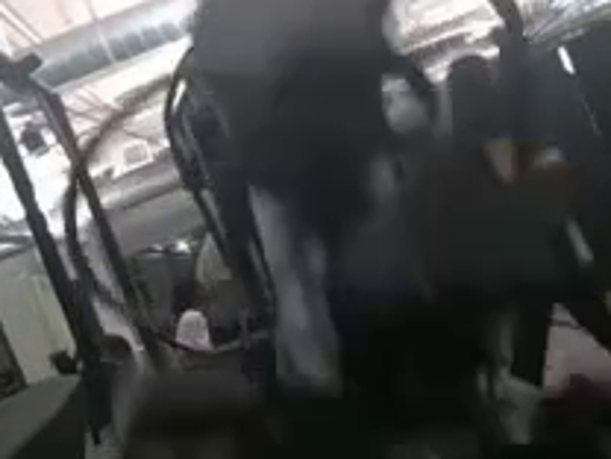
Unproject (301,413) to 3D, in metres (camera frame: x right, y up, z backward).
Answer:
(-0.001, -0.054, -0.276)

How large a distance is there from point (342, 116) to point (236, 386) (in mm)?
93

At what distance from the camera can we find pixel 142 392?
0.918 feet

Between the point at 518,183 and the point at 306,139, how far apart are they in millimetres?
70

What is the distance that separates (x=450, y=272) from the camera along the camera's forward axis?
0.918 ft

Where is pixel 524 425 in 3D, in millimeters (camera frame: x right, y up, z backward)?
(68, -61, -293)

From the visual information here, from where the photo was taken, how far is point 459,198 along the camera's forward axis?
27.3cm

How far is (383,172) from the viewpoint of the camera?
0.317 metres

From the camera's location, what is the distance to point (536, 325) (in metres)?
0.294

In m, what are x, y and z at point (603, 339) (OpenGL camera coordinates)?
(0.097, -0.036, -0.307)

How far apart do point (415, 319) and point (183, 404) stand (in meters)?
0.074

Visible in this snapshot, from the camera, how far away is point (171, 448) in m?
0.282

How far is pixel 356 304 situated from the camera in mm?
288

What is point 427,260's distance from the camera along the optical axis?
11.06 inches

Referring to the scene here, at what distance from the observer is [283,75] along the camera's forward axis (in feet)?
0.977
